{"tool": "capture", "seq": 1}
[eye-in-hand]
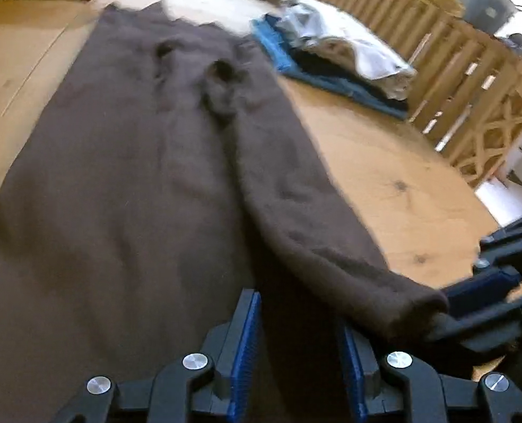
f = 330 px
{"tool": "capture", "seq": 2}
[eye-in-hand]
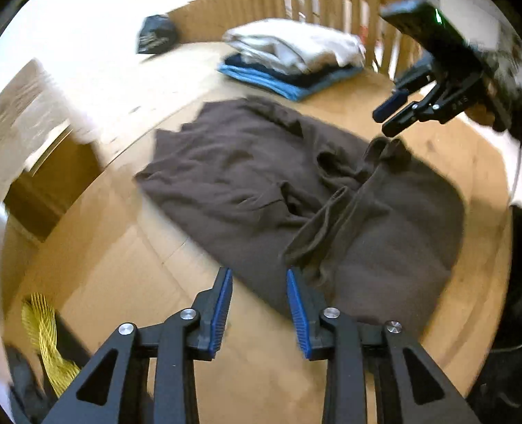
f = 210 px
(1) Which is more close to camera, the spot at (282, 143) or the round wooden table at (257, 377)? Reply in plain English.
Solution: I'd say the round wooden table at (257, 377).
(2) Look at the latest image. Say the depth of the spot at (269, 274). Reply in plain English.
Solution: The spot at (269, 274) sits about 18.4 cm away.
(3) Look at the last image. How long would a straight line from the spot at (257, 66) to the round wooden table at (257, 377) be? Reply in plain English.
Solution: It's about 50.0 cm.
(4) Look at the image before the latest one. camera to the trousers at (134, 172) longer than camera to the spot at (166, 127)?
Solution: no
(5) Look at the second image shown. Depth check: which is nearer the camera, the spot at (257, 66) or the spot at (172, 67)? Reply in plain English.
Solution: The spot at (257, 66), I think.
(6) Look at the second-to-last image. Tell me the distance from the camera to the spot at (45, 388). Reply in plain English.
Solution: The spot at (45, 388) sits about 8.9 cm away.
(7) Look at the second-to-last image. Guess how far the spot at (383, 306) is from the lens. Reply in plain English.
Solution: Estimated at 8.8 cm.
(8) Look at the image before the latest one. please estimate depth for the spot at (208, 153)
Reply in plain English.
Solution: Close to 22.7 cm.
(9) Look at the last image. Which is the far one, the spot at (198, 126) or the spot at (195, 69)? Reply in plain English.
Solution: The spot at (195, 69), I'd say.
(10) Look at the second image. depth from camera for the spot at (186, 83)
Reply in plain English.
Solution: 44.7 cm, roughly.
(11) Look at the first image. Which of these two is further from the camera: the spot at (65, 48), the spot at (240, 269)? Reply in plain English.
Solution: My answer is the spot at (65, 48).
